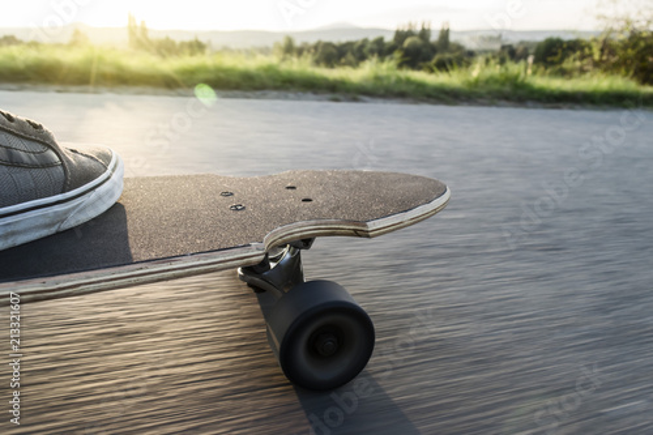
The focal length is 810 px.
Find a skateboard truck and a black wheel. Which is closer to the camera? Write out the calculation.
Skateboard truck: at (278, 268), depth ≈ 61.4 cm
Black wheel: at (320, 335), depth ≈ 53.7 cm
Compare the depths: 53.7 < 61.4
Answer: black wheel
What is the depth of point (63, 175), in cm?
56.6
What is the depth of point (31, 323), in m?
0.613
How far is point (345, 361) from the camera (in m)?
0.542
